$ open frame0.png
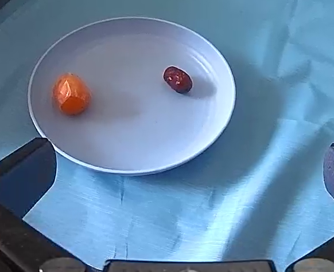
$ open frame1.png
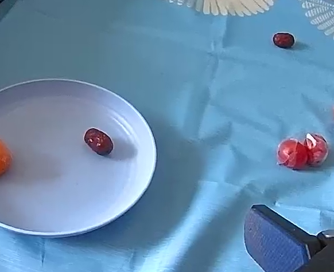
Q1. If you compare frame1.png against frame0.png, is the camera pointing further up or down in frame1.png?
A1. up

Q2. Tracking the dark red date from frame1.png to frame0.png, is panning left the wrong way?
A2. yes

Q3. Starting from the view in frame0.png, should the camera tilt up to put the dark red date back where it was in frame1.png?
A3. yes

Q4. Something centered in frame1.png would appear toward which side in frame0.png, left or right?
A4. right

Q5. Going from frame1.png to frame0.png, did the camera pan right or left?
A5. left

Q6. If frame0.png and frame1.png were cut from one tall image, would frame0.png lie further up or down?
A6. down

